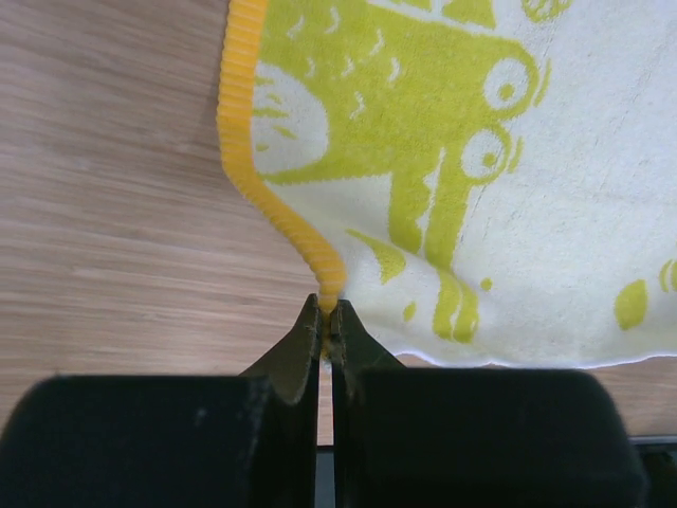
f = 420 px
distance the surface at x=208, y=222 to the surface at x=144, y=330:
0.068 meters
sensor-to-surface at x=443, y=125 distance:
0.208 meters
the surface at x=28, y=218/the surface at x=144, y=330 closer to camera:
The surface at x=28, y=218
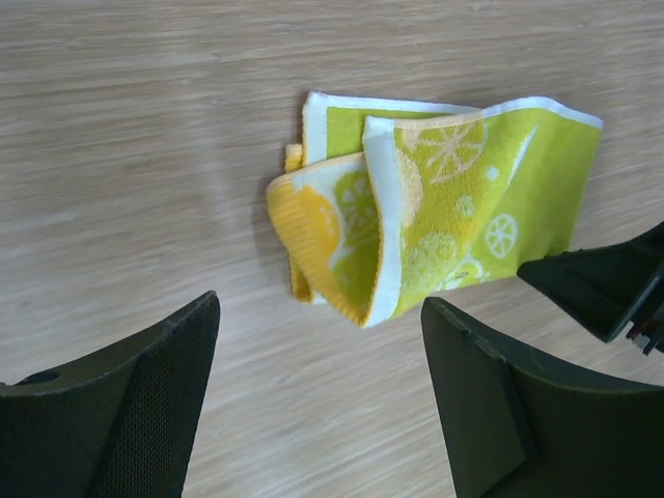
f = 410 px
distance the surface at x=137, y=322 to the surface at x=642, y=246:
0.303 meters
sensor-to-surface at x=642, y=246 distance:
0.244 meters
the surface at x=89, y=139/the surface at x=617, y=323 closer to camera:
The surface at x=89, y=139
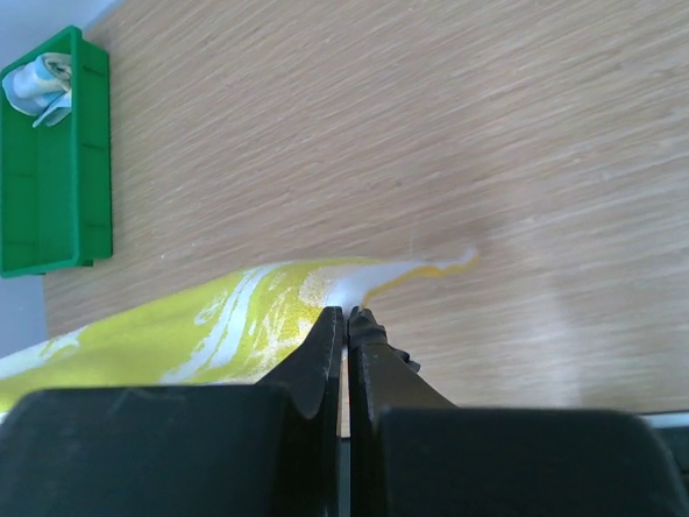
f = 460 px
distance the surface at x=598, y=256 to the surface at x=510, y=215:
0.080 meters
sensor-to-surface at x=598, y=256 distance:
0.369 meters
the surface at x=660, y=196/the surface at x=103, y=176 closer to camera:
The surface at x=660, y=196
